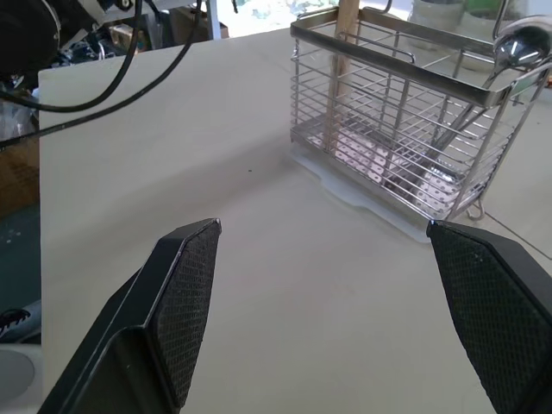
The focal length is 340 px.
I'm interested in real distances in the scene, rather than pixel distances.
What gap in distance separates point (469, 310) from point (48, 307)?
0.29 meters

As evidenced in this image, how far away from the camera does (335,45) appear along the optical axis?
265 millimetres

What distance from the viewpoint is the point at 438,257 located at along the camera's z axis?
9.5cm

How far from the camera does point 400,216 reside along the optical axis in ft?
1.03

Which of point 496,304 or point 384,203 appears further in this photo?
point 384,203

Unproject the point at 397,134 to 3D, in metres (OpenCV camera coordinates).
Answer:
(0.111, -0.064, 0.301)

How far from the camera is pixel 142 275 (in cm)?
6.6

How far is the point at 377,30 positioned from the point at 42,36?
0.918ft

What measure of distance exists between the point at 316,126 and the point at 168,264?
0.34m

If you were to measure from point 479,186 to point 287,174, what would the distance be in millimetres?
186

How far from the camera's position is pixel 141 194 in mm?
354

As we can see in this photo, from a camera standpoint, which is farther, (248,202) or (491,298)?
(248,202)

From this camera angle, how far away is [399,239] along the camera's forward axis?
0.992 feet

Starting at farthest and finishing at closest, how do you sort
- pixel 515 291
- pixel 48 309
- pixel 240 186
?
pixel 240 186, pixel 48 309, pixel 515 291

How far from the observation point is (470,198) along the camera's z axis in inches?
12.34

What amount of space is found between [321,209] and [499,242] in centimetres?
26.0

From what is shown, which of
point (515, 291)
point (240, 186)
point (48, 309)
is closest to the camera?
point (515, 291)

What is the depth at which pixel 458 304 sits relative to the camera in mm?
83

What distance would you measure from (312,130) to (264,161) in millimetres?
65

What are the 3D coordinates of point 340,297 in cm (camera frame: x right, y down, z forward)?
(5.2, 6.9, 25.9)

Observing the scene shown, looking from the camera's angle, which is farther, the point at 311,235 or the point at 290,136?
the point at 290,136

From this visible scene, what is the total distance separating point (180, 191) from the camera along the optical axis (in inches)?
14.04

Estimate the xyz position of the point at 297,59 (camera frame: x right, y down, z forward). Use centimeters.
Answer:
(2.4, -14.4, 33.1)
